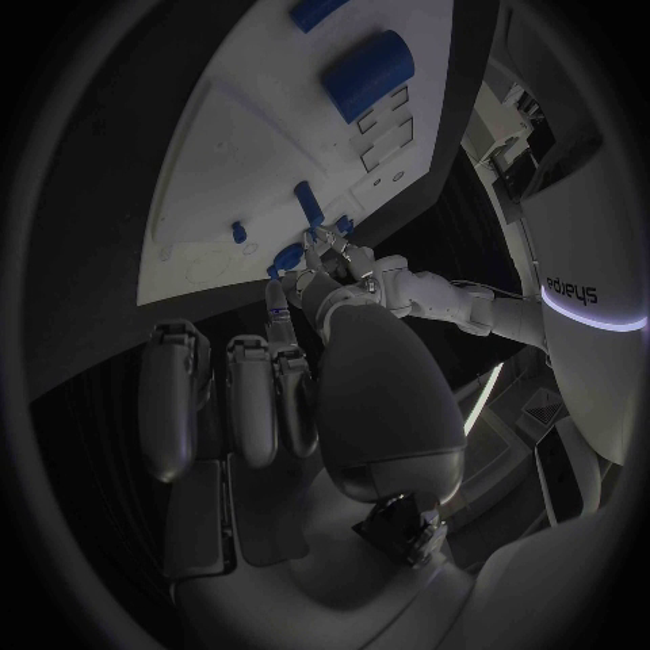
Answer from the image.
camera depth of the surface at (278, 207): 17.7 centimetres
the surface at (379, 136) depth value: 14.0 centimetres
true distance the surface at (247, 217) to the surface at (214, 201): 4.5 centimetres
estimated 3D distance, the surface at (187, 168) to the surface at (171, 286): 14.9 centimetres
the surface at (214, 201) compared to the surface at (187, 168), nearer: the surface at (187, 168)
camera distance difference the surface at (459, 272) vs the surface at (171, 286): 89.4 centimetres
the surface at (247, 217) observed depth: 16.0 centimetres
